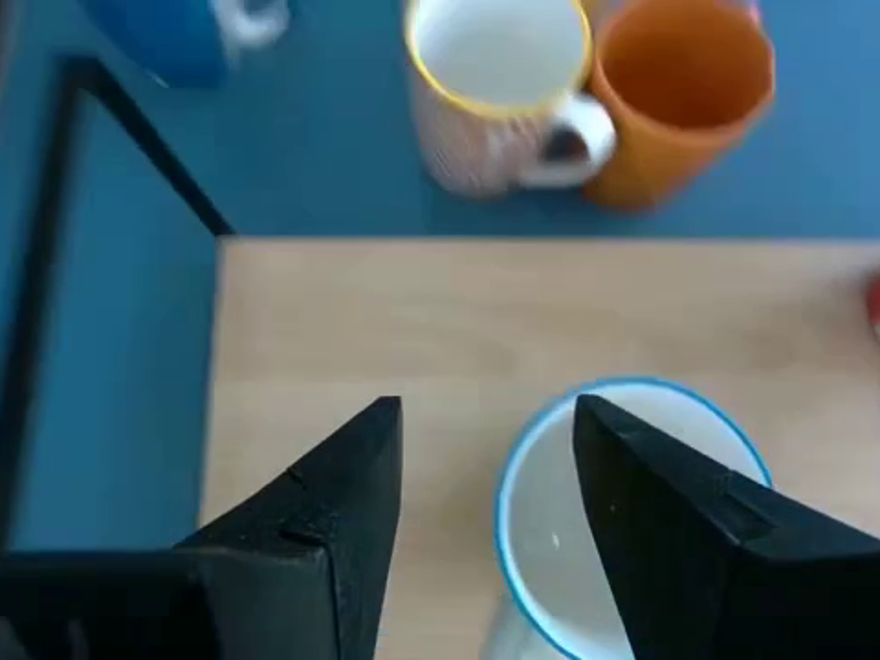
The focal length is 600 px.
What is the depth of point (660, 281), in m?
0.315
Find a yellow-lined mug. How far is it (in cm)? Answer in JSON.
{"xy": [499, 52], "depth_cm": 28.0}
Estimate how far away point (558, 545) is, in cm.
17.9
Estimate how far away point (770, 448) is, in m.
0.294
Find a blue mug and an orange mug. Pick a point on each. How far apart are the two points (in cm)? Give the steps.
Blue mug: at (186, 37), depth ≈ 32.1 cm
Orange mug: at (682, 66), depth ≈ 31.2 cm
Gap across the image ≈ 26.6 cm
Depth gap = 32.1 − 31.2 = 0.9 cm
Distance = √(gap across the image² + depth gap²) = √(26.6² + 0.9²) = 26.6 cm
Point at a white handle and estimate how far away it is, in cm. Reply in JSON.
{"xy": [582, 118], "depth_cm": 27.3}
